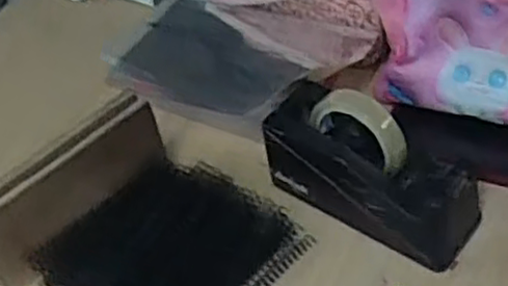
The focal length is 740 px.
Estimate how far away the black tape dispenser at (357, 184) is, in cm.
68.7
